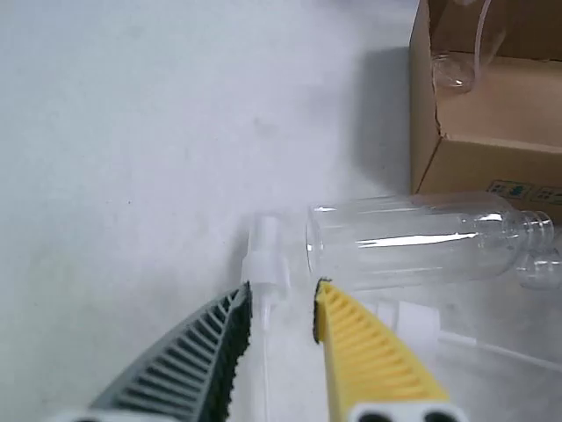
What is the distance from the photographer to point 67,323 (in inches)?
7.91

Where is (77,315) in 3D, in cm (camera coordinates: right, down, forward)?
(-10.5, 5.3, 20.3)

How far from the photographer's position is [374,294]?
0.209 metres

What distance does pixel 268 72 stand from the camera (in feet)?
0.997

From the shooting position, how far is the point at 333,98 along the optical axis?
287 millimetres

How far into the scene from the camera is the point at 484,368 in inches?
7.31

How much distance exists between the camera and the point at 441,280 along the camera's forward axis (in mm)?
209

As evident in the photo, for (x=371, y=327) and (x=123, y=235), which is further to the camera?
(x=123, y=235)

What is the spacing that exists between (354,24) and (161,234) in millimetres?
241

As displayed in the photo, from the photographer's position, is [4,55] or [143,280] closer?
[143,280]

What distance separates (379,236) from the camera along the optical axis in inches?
8.78

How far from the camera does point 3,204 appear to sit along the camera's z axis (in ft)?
0.794

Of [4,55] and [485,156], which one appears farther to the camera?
[4,55]

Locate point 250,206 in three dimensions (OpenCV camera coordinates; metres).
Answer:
(-0.019, -0.003, 0.236)

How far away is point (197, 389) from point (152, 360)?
0.044 feet

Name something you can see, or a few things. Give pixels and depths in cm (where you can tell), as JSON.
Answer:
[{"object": "cardboard box", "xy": [465, 158], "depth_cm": 20.5}, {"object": "clear bottle", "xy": [413, 243]}, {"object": "thin dip tube", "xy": [263, 364], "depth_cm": 18.7}, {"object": "table", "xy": [133, 132], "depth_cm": 27.4}]

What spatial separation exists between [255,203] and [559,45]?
0.267 meters

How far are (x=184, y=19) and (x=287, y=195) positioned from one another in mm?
208
